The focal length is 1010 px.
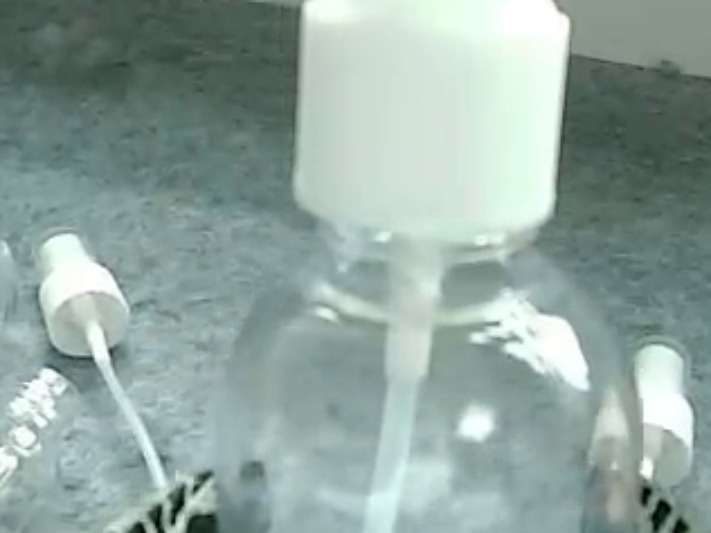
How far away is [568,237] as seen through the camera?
34.5 centimetres

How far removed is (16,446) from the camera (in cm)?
26.8

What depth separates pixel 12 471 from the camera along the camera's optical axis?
262 millimetres

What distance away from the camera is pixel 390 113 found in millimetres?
81

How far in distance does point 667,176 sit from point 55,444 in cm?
23.6

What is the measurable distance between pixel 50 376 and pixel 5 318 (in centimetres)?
3.1

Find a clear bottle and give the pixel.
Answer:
[410,426]

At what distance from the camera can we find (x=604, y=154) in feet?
1.271

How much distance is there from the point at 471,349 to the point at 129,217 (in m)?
0.278

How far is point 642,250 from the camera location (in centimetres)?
34.0

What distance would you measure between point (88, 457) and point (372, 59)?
8.27 inches

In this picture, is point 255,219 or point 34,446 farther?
point 255,219

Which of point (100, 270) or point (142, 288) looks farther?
point (142, 288)

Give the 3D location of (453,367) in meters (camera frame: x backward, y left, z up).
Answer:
(-0.086, -0.008, -0.009)

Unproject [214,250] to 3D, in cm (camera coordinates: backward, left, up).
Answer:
(-33.5, 4.6, 0.5)

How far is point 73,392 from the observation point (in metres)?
0.285

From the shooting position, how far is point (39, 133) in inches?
15.34

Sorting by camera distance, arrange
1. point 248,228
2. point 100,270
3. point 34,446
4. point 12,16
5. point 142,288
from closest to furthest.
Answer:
point 34,446 < point 100,270 < point 142,288 < point 248,228 < point 12,16
